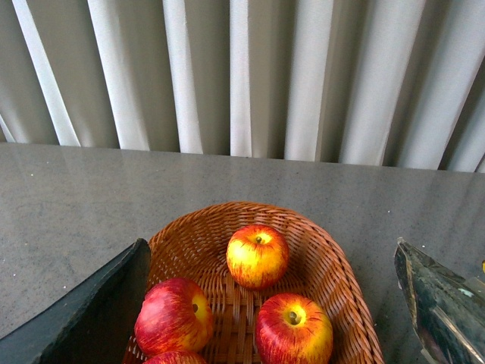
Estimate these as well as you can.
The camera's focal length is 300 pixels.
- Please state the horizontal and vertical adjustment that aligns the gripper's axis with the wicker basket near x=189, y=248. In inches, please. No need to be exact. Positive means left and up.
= 3, -8
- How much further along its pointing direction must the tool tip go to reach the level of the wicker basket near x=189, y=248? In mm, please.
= 228
